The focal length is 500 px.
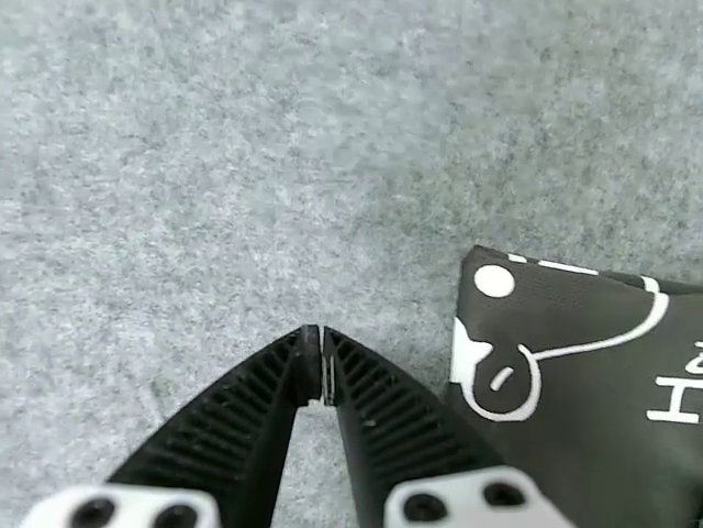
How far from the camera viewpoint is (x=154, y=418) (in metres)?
0.164

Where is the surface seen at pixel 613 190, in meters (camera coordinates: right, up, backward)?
(0.089, 0.022, -0.162)

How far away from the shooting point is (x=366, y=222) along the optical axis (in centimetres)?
15.7

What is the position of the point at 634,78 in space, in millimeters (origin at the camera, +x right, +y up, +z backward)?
(93, 56, -157)

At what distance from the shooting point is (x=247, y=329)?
0.161m

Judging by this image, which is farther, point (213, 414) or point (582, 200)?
point (582, 200)

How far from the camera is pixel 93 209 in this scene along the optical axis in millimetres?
152

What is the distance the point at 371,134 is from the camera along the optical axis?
6.04 inches

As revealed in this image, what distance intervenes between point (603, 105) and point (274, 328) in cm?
12.6

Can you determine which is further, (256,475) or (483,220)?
(483,220)

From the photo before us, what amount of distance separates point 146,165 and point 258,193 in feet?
0.112

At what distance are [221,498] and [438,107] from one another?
0.123 meters

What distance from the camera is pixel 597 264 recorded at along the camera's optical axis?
166 mm

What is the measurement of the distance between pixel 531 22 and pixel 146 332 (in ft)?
0.500

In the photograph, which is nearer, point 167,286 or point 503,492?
point 503,492

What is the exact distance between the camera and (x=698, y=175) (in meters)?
0.163

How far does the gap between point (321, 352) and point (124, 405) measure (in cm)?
8.0

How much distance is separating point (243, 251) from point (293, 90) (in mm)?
51

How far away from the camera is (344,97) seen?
0.151 m

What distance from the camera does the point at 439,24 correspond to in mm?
150

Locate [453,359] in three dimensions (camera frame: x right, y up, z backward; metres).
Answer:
(0.038, -0.033, -0.165)
